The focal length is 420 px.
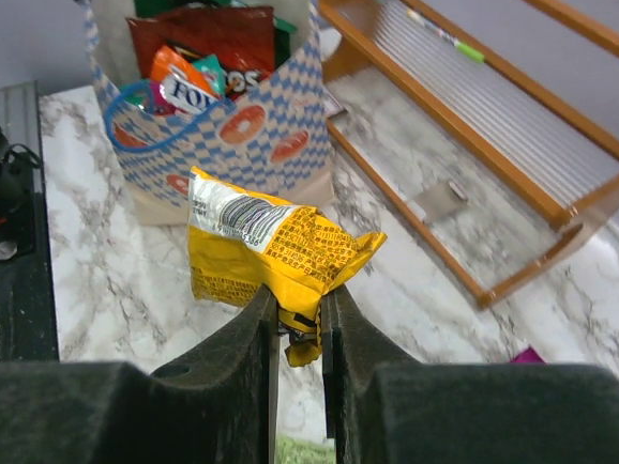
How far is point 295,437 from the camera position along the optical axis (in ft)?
1.414

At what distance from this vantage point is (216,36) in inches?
20.75

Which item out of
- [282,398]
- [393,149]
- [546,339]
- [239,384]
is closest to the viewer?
[239,384]

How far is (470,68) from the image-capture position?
0.529 metres

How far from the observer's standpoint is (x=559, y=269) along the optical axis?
536 mm

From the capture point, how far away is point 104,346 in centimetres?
49.3

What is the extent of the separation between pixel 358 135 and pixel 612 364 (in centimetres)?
46.4

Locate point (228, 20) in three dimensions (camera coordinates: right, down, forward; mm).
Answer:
(-98, -256, 513)

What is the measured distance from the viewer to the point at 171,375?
70 mm

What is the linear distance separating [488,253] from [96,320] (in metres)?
0.502

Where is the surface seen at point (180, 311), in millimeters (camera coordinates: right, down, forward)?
(-157, 97, 516)

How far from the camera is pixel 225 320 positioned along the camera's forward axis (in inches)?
20.01

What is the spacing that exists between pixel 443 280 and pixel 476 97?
0.228 metres

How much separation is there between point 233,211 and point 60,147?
664 millimetres

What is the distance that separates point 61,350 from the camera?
492mm

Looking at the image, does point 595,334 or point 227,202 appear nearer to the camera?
point 227,202

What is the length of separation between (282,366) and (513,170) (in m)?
0.327

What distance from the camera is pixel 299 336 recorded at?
0.130m

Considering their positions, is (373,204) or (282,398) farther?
(373,204)

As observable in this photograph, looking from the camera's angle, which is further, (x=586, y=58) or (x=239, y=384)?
(x=586, y=58)

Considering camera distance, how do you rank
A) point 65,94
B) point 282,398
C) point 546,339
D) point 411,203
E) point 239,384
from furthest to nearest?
point 65,94 → point 411,203 → point 546,339 → point 282,398 → point 239,384

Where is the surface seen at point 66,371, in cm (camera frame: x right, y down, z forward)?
(-2.0, 1.1, 3.5)

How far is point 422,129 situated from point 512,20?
0.691ft
